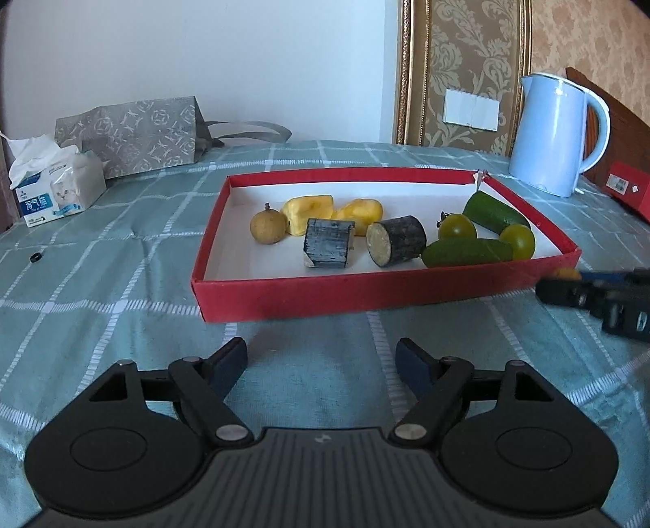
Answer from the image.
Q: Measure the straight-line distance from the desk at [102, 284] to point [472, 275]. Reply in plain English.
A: Measured in 3D, the distance from the desk at [102, 284] to point [472, 275] is 0.282 metres.
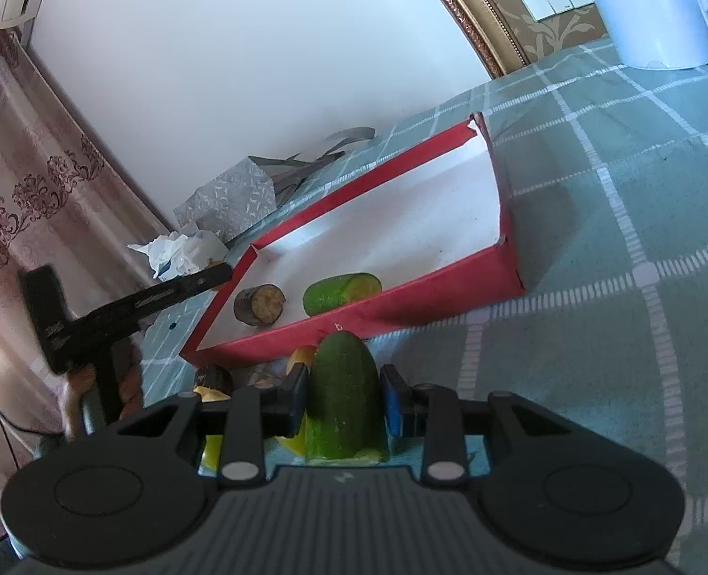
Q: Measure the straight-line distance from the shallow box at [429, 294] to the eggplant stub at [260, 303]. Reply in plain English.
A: Measured in 3D, the distance from the shallow box at [429, 294] to the eggplant stub at [260, 303] is 0.176 metres.
